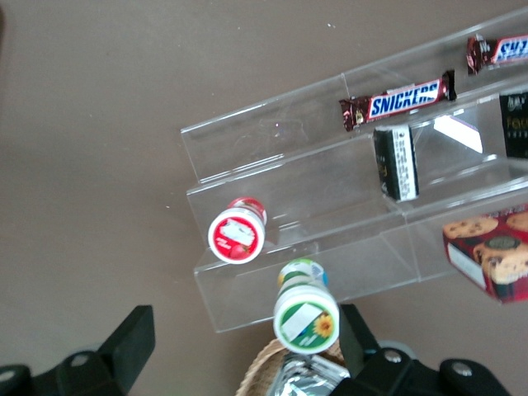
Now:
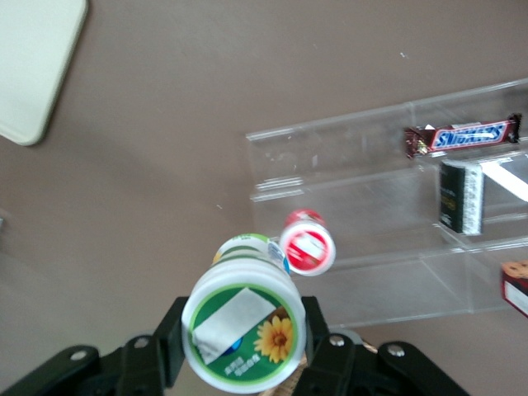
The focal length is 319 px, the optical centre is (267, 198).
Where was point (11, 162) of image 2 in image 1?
out of view
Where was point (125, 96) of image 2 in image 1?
[52, 105]
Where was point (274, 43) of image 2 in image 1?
[195, 30]
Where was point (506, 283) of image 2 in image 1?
[448, 245]
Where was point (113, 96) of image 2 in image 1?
[39, 106]
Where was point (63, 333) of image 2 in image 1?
[29, 359]
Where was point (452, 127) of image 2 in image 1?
[387, 92]
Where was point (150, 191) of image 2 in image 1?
[94, 201]
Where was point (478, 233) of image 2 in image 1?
[414, 197]
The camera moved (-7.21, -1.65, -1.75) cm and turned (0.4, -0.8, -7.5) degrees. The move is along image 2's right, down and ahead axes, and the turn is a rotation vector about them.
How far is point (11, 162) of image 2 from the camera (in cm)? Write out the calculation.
Match in image 1: out of view, so can't triangulate
Depth by eye: about 52.4 cm
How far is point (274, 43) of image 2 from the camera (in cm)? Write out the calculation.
Match in image 1: (195, 30)
Lens distortion: small
Without the rotation = (195, 30) rotated by (-0.4, 0.8, 7.5) degrees = (222, 26)
Shift in x = 222 - 274 = -52 px
Pixels from centre = 222 - 267 = -45 px
Depth = (focal length * move right - pixels from centre * move ahead) / shift = (319 * (-7.21) - (-45) * (-1.75)) / (-52) = (-2299.99 - 78.75) / (-52) = -2378.74 / (-52) = 45.7 cm
